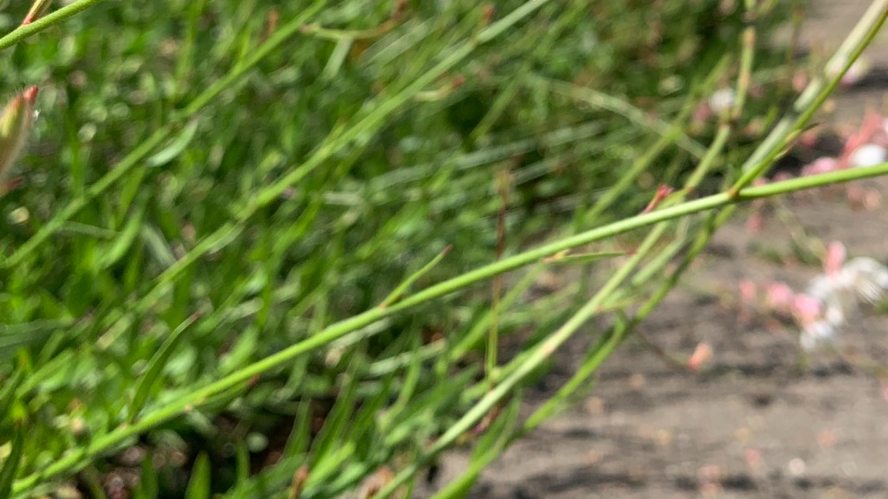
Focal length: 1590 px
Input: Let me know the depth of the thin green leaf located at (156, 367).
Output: 50.1 cm
